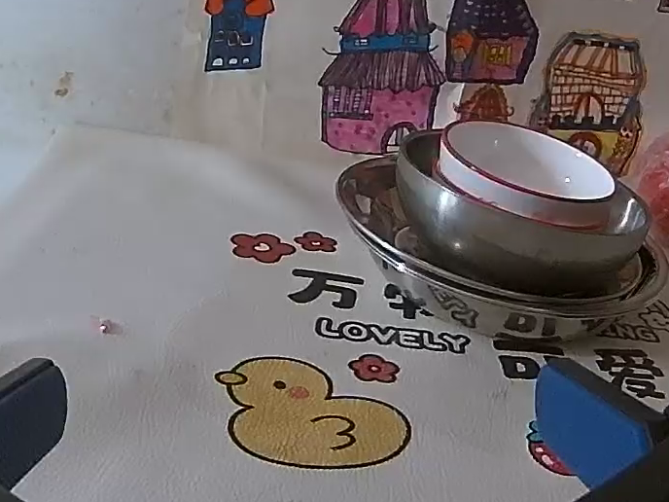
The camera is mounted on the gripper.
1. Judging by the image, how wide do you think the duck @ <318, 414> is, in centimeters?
In reality, the duck @ <318, 414> is 6.3cm wide.
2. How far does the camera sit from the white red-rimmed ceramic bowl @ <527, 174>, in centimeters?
The white red-rimmed ceramic bowl @ <527, 174> lies at roughly 32.3cm from the camera.
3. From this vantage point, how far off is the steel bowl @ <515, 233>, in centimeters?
Relative to the camera, the steel bowl @ <515, 233> sits at a depth of 29.1cm.
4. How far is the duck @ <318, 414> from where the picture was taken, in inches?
Along the camera's viewing axis, the duck @ <318, 414> is 9.8in out.
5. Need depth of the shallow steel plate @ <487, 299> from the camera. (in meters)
The range from the camera to the shallow steel plate @ <487, 299> is 0.280m.
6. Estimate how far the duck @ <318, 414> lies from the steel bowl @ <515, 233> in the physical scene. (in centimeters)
Between the steel bowl @ <515, 233> and the duck @ <318, 414>, the distance is 11.1cm.
